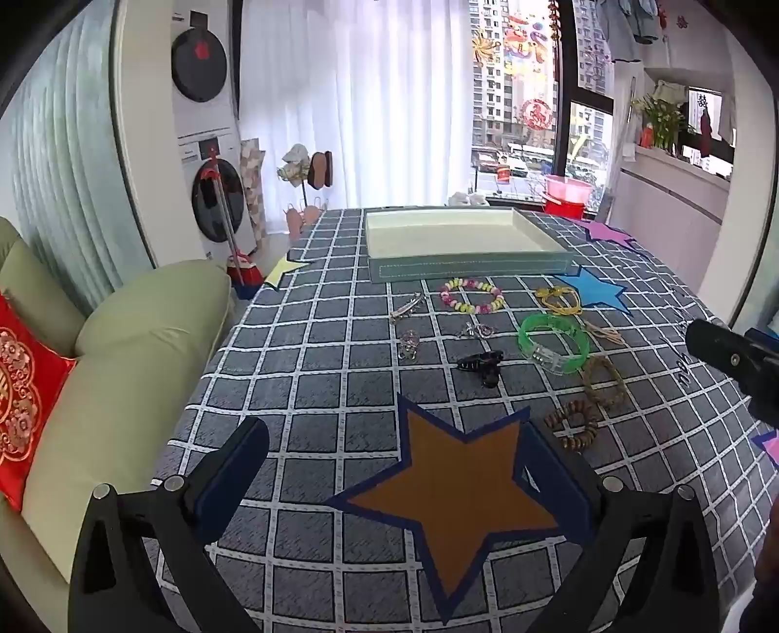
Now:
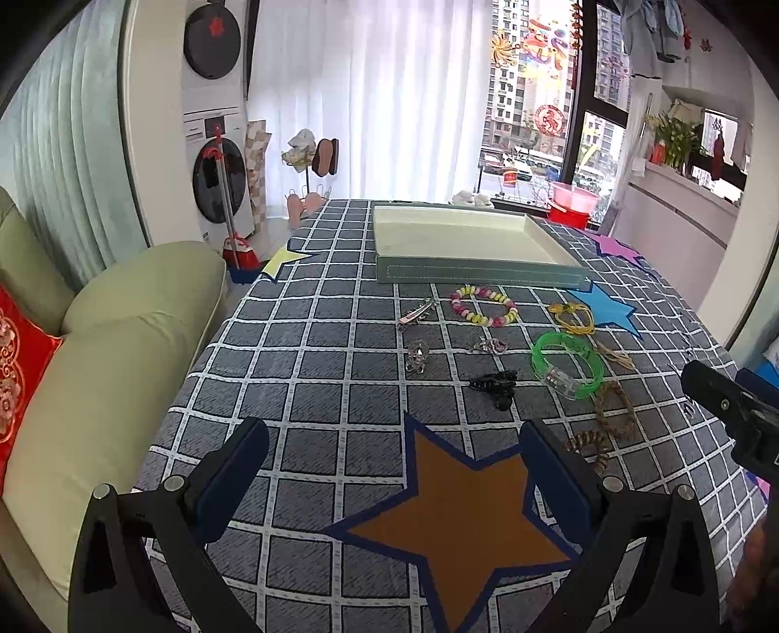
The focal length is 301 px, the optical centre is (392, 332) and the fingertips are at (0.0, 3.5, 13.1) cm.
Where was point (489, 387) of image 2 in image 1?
[476, 368]
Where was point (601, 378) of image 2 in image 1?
[588, 353]
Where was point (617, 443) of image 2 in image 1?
[607, 413]
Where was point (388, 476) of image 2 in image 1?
[384, 450]
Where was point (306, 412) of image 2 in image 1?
[309, 399]
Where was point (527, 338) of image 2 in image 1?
[514, 322]
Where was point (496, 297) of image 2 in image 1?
[484, 287]
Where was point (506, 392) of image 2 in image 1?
[492, 369]
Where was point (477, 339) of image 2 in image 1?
[465, 325]
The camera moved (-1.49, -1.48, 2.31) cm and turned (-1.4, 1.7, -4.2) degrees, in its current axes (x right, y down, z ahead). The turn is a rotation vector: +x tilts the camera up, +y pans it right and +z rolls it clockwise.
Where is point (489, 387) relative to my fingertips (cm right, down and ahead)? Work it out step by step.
Match in image 1: (476, 368)
Lens distortion: too large to triangulate
Estimated depth ≈ 22.4 cm
Right of the camera ≈ 7.6 cm
Down from the camera ≈ 4.3 cm
From the fingertips = (right, down, depth) - fingertips = (7.6, 4.3, 22.4) - (0.0, 3.5, 13.1) = (7.6, 0.8, 9.3) cm
Between the fingers? no
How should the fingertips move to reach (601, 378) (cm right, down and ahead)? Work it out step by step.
Match in image 1: (588, 353)
Lens distortion: too large to triangulate
Estimated depth ≈ 22.2 cm
Right of the camera ≈ 18.8 cm
Down from the camera ≈ 4.1 cm
From the fingertips = (right, down, depth) - fingertips = (18.8, 4.1, 22.2) - (0.0, 3.5, 13.1) = (18.8, 0.6, 9.1) cm
Between the fingers? no
